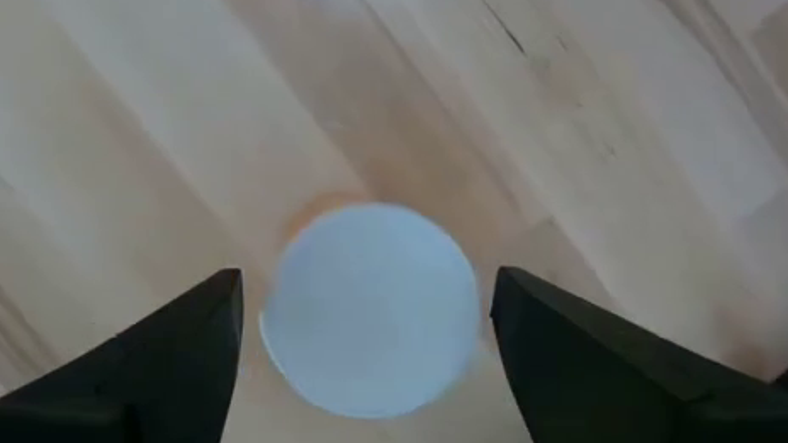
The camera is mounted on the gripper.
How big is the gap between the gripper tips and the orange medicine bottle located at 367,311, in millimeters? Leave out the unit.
4
